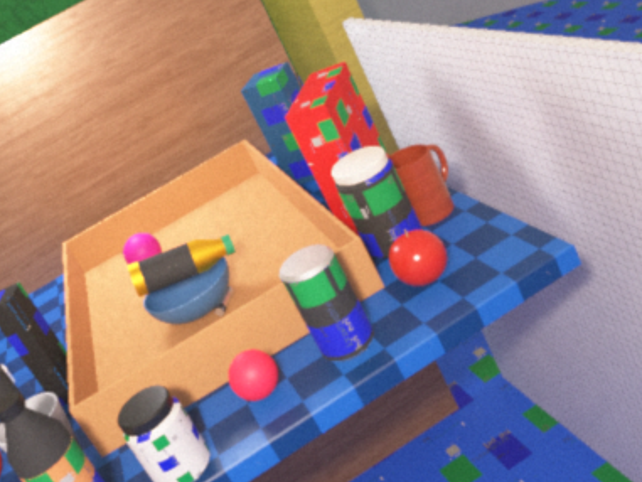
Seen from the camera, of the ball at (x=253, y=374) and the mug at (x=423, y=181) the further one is the mug.
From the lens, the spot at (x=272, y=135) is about 133.9 centimeters away.
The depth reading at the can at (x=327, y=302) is 85.5 centimeters.
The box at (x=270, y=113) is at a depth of 131.5 centimeters.
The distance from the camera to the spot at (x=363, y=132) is 112.9 centimeters.
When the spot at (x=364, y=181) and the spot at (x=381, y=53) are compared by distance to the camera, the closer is the spot at (x=364, y=181).
